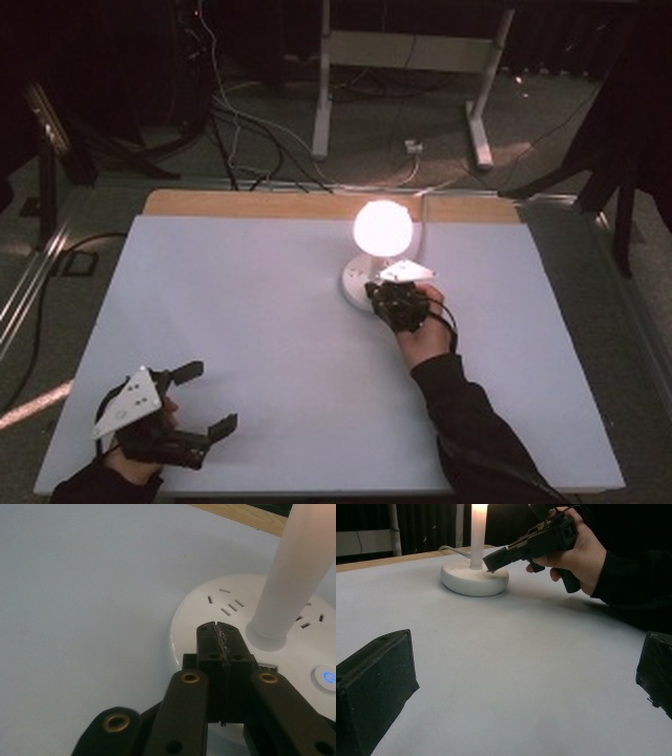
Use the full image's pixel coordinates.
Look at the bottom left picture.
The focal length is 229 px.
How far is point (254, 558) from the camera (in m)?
0.232
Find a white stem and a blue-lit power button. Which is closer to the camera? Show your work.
White stem: pixel (301, 567), depth ~ 8.8 cm
Blue-lit power button: pixel (329, 678), depth ~ 11.9 cm
Depths: 8.8 < 11.9
Closer: white stem
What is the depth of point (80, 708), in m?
0.134
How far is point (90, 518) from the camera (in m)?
0.264
